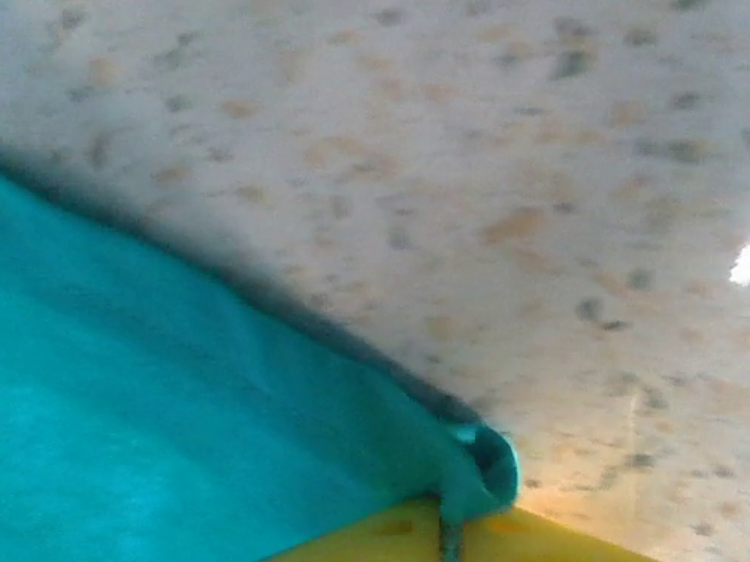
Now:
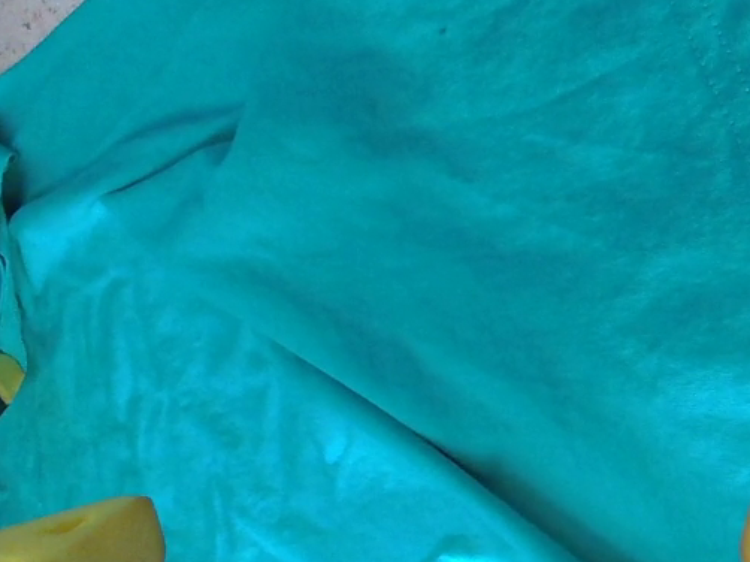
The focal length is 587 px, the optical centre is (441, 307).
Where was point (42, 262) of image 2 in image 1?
out of view
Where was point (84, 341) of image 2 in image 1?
out of view
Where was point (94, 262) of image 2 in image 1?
out of view
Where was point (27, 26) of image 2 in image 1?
out of view
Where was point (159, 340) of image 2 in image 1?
out of view
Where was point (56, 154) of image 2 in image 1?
out of view
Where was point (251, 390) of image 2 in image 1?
out of view
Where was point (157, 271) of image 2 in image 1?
out of view
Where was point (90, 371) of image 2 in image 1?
out of view
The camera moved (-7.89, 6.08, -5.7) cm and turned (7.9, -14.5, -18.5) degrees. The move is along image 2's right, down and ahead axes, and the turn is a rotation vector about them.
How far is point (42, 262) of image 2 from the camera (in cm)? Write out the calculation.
Same point in image 1: out of view, so can't triangulate
Estimated depth: about 31.1 cm
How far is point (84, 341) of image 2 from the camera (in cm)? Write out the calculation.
Same point in image 1: out of view, so can't triangulate
Estimated depth: about 30.8 cm
